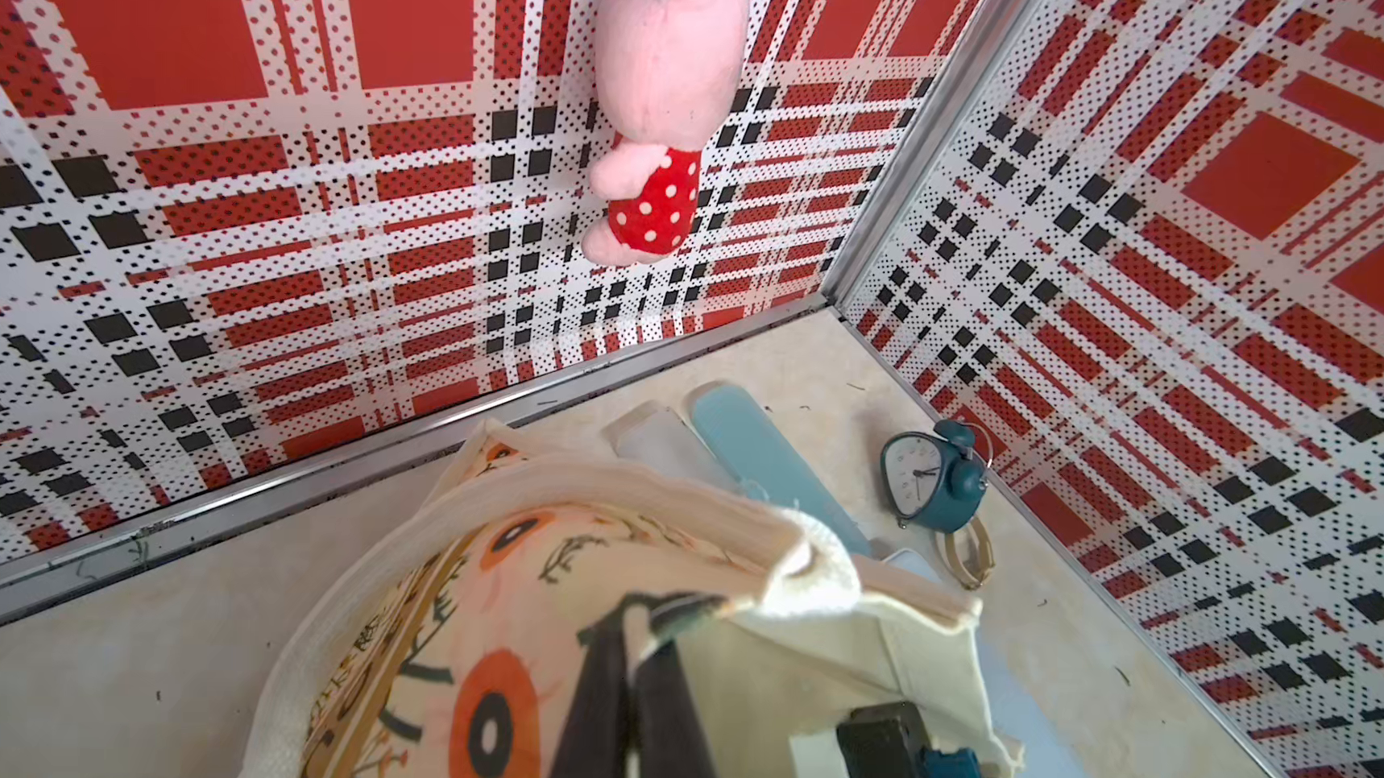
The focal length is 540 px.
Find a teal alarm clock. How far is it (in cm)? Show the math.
Location: (934, 469)
Edges: (890, 497), (983, 460)
Apparent size = sqrt((983 - 890)^2 + (497 - 460)^2) = 100 px
Actual size: about 9.2 cm
Depth = focal length * actual size / apparent size = 540 * 9.2 / 100 = 49.7 cm
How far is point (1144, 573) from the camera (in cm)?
58.9
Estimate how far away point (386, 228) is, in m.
0.394
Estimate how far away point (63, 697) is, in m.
0.355
